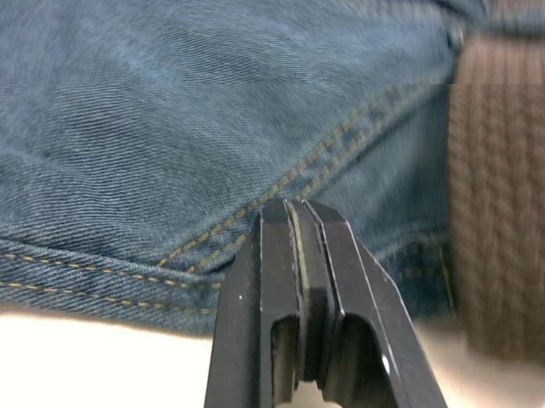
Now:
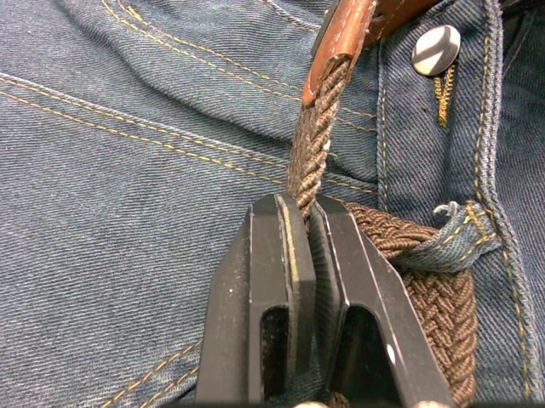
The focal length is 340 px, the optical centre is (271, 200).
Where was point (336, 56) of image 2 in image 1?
out of view
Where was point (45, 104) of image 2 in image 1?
out of view
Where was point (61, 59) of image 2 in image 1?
out of view
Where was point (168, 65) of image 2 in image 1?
out of view
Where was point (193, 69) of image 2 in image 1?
out of view
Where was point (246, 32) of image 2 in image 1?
out of view
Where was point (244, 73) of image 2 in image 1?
out of view
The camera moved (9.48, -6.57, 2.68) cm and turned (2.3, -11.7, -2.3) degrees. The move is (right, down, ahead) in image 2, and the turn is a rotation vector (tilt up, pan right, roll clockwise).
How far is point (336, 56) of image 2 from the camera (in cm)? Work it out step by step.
Same point in image 1: out of view, so can't triangulate
Estimated depth ~ 7.9 cm
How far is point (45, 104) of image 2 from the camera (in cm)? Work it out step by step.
Same point in image 1: out of view, so can't triangulate
Estimated depth ~ 13.6 cm
